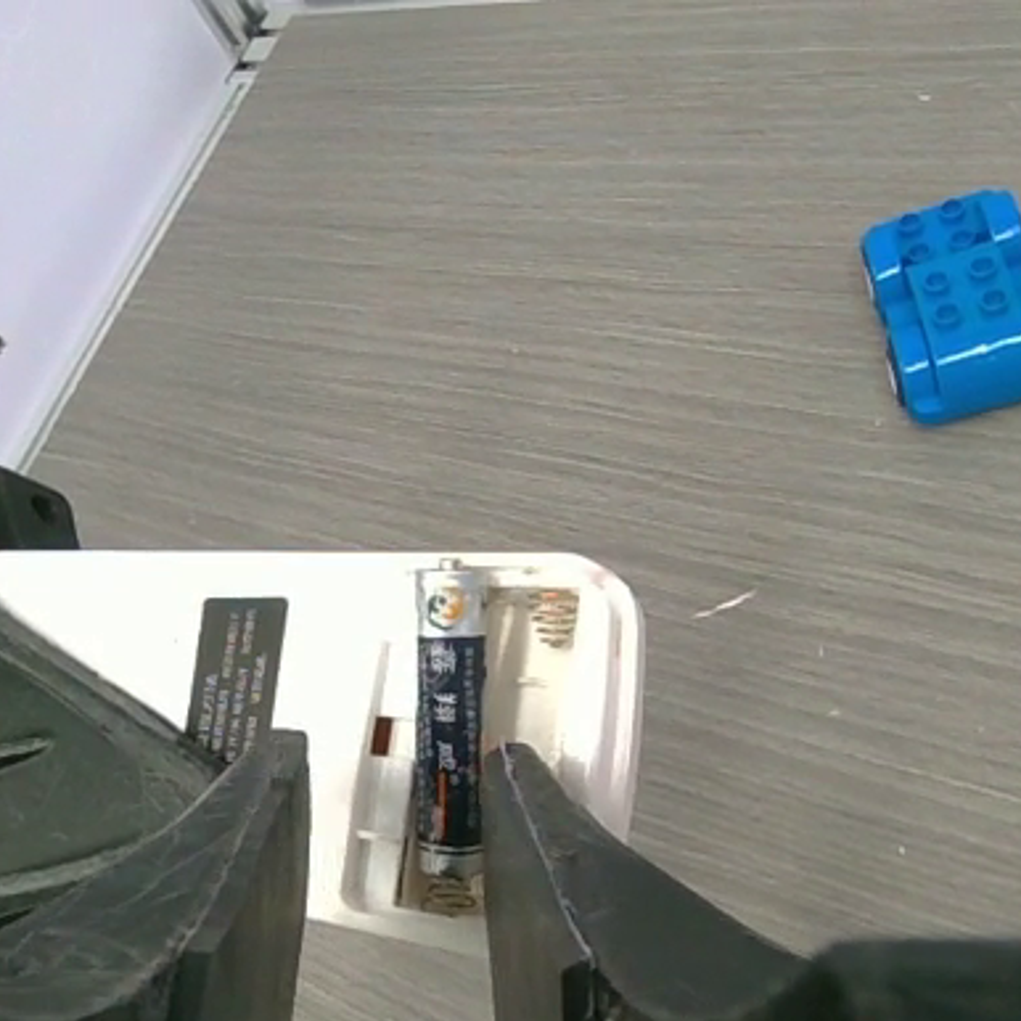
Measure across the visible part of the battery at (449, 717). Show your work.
Real size ≈ 4.2 cm
Opposite edges: (447, 876), (451, 561)
Size in pixels = √((451 − 447)² + (876 − 561)²) = 315 px
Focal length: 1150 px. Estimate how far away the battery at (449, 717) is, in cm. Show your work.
Distance = focal length × real size / size in pixels = 1150 × 4.2 / 315 = 15.3 cm
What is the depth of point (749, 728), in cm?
42.5
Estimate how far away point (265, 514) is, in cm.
57.9
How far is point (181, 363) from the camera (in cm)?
65.7
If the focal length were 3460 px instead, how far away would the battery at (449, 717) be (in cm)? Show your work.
Distance = focal length × real size / size in pixels = 3460 × 4.2 / 315 = 46.1 cm
